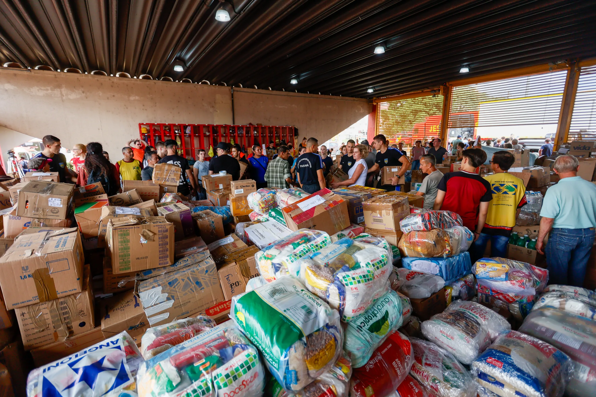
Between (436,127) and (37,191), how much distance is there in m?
11.9

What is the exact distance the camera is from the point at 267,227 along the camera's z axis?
7.97 ft

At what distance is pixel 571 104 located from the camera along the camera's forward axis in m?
7.21

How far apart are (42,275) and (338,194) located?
209 centimetres

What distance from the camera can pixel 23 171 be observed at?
383cm

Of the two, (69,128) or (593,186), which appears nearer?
(593,186)

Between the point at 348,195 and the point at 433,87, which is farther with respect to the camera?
the point at 433,87

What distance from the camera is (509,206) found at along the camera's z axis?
2.57m

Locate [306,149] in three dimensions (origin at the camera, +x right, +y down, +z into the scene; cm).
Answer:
(15, -92, 472)

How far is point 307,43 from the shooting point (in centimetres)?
543

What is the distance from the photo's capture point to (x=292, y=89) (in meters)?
10.8

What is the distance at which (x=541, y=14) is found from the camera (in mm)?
4441

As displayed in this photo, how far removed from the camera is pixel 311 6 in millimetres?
4141

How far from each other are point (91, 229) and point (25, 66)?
7952 mm

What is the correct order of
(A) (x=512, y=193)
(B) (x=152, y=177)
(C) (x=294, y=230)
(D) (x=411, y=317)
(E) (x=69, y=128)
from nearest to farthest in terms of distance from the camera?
(D) (x=411, y=317)
(C) (x=294, y=230)
(A) (x=512, y=193)
(B) (x=152, y=177)
(E) (x=69, y=128)

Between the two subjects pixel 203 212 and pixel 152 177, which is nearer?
pixel 203 212

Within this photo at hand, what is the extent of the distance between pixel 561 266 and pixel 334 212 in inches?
89.7

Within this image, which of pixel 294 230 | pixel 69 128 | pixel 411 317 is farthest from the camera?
pixel 69 128

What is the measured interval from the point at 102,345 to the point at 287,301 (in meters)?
0.84

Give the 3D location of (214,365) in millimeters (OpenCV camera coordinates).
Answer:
(-290, 578, 876)

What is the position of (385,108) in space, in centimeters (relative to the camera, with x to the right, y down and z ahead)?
(441, -455, 1275)

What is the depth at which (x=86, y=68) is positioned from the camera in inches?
281

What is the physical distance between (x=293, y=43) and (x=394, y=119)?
836cm
